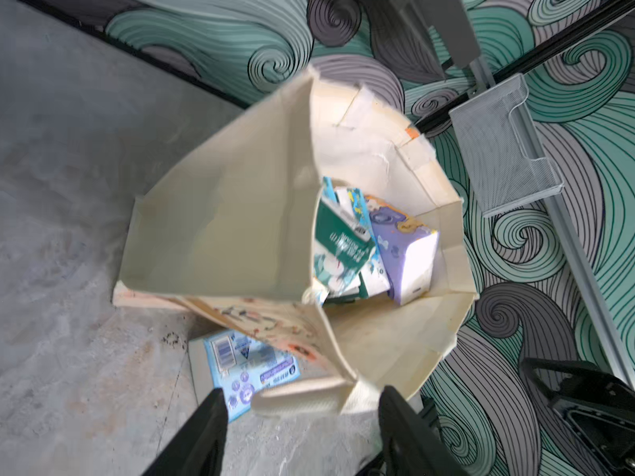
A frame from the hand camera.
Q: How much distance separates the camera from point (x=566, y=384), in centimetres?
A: 32.0 cm.
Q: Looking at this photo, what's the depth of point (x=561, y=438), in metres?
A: 0.629 m.
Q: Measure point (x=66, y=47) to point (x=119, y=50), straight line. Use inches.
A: 2.8 in.
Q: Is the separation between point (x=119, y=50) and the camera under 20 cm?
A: Nope.
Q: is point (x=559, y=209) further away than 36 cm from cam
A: Yep.
